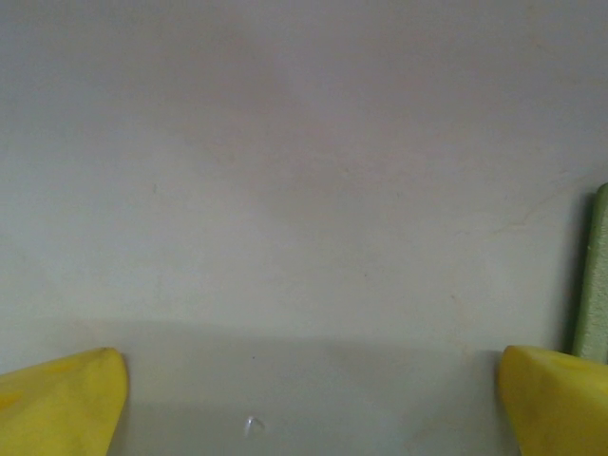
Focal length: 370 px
Report the depth value at the spot at 19,100.
A. 145 millimetres B. 95 millimetres C. 62 millimetres D. 223 millimetres
B

quick q: the spot at 141,110 under 200 millimetres from the cam?
A. Yes B. No
A

Can you tell how far the spot at 242,370 is from the camera?
A. 558 millimetres B. 310 millimetres C. 95 millimetres D. 172 millimetres
C

I want to know how far the spot at 141,110 is from the spot at 143,126. Report lengths in millimetres.
4 millimetres

Give me the range from the camera to the spot at 343,339.
A. 187 millimetres B. 68 millimetres C. 95 millimetres D. 133 millimetres
C

